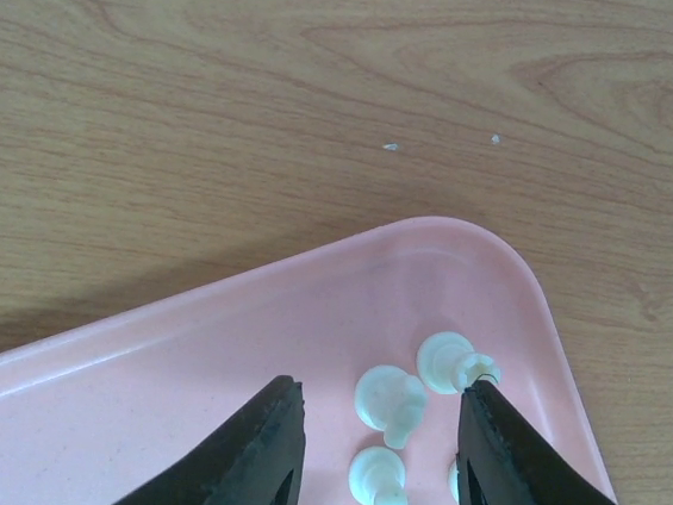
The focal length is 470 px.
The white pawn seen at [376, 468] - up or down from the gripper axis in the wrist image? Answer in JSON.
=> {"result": "down"}
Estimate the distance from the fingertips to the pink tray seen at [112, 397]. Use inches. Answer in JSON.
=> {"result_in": 3.0}
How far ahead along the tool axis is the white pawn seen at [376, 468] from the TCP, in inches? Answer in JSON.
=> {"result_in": 0.6}
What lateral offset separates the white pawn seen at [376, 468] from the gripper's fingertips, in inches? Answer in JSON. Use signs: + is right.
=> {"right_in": -0.1}
